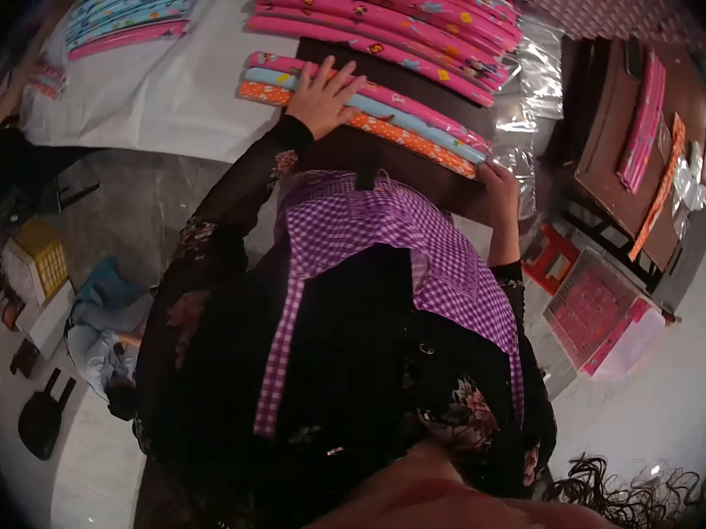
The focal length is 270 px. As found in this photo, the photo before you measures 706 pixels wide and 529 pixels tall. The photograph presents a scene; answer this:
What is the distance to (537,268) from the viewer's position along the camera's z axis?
1446mm

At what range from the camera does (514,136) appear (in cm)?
44.6

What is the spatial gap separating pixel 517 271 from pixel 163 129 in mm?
731

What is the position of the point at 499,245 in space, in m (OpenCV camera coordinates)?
(0.260, -0.034, 0.432)

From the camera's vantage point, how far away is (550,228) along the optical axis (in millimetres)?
1365

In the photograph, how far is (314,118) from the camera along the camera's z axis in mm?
388

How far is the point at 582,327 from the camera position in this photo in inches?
34.45

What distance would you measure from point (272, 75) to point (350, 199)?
0.334 metres

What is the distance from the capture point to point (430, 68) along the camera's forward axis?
36.5 centimetres

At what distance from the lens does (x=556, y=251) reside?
142.6 cm

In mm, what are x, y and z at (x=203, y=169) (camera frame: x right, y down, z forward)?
(-758, -478, 1161)

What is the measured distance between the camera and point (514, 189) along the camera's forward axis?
42.0 centimetres

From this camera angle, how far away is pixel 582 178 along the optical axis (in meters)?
0.405

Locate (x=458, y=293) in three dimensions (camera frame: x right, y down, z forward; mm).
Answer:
(94, 26, 227)

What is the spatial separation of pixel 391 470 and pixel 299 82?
1.628 ft
